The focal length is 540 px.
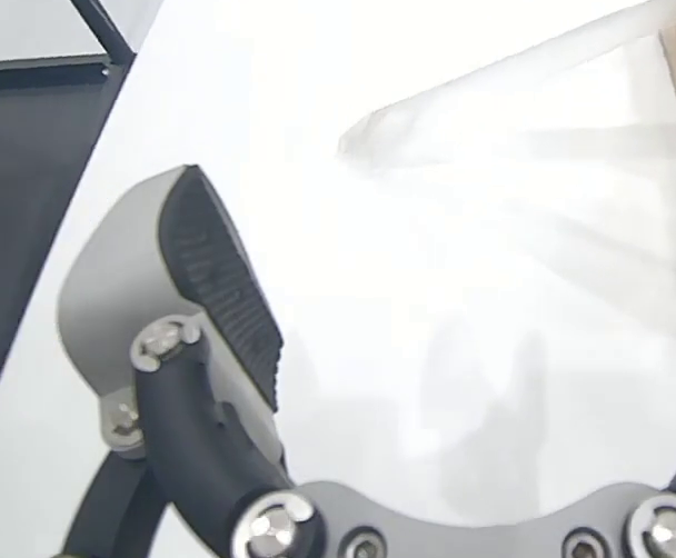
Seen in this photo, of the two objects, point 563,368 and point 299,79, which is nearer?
point 563,368

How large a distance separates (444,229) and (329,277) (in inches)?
2.61

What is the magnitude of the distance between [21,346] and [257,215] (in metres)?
0.13

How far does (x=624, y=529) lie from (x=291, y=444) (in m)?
0.21

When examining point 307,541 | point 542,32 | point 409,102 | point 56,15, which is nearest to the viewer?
point 307,541

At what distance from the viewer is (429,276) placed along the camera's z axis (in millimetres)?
281

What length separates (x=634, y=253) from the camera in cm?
26.1

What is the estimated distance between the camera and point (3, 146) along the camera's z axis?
0.65 m

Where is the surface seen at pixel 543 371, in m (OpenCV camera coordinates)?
(0.096, 0.046, 0.250)

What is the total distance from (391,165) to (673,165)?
0.17 meters

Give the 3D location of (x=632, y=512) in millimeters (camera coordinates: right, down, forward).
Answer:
(34, 28, 60)

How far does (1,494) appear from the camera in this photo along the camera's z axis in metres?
0.28

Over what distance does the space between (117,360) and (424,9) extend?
0.35m

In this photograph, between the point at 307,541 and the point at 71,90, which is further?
the point at 71,90

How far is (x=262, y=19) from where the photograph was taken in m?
0.38

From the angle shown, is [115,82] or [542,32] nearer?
[542,32]

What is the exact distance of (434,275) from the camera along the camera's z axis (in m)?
0.28

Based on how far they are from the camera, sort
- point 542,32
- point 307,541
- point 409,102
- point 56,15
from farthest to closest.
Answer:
point 56,15 → point 542,32 → point 409,102 → point 307,541

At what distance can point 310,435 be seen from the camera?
26.3cm

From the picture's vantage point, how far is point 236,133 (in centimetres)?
34.5

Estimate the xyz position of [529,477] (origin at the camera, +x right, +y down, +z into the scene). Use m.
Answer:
(0.082, 0.087, 0.235)

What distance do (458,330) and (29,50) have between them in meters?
1.36

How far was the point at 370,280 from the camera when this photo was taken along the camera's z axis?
0.942 feet
